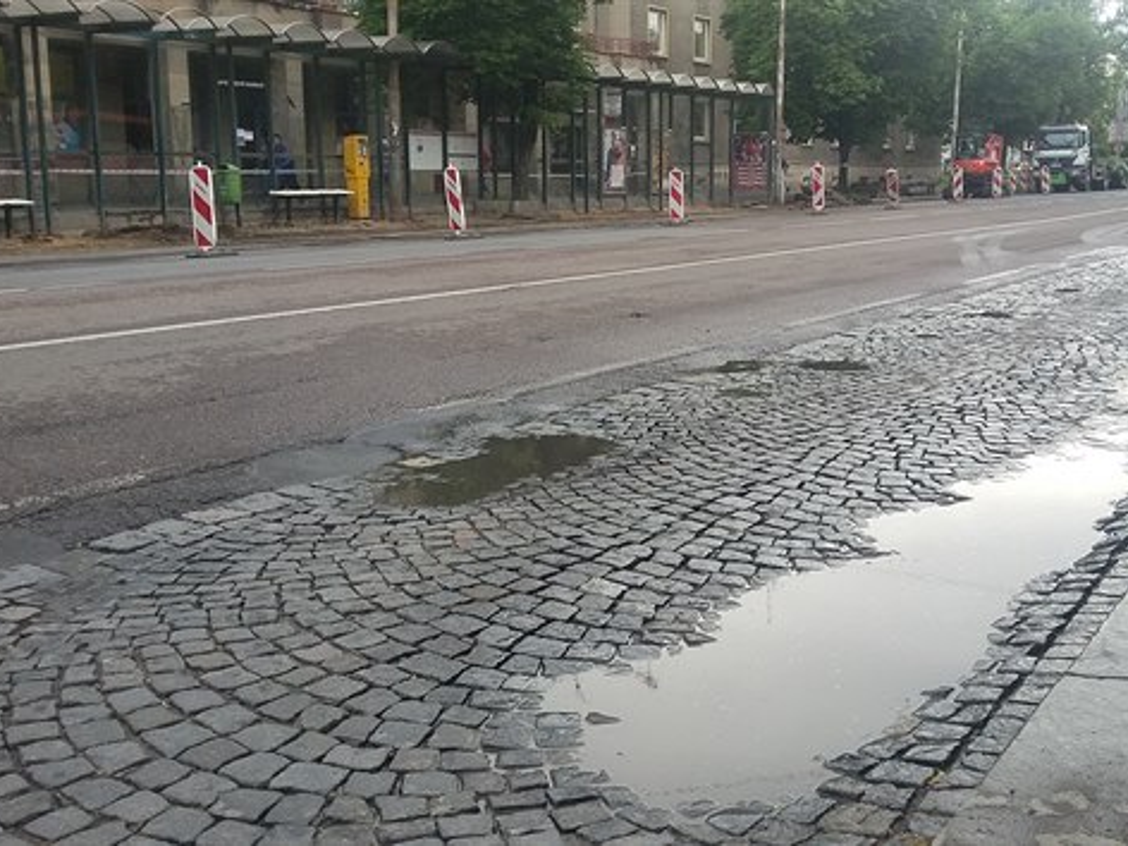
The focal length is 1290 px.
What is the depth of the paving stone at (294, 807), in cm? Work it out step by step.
Endpoints: (266, 820), (323, 798)
Actual size ≈ 14.7 cm
Size in the image = sqrt((323 - 266)^2 + (820 - 798)^2) = 61 px
Distance = focal length * actual size / size in the image = 1290 * 14.7 / 61 = 310.9 cm
